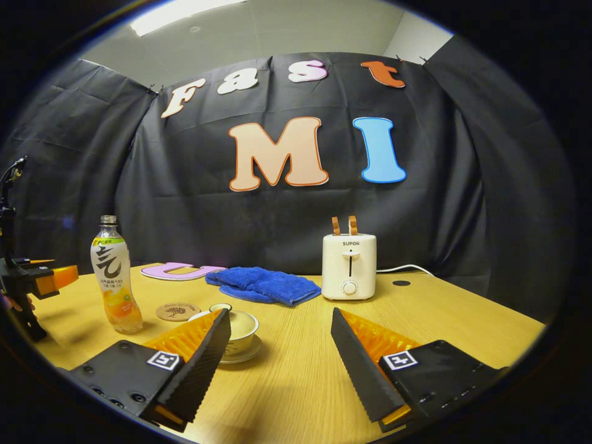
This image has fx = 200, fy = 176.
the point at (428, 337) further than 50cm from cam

No.

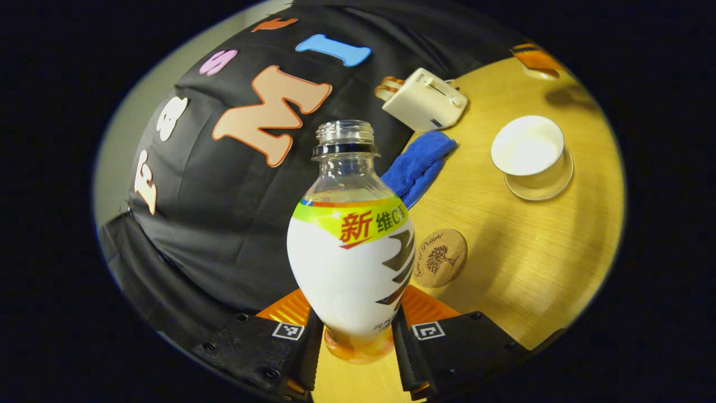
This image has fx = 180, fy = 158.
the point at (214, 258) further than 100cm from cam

No.

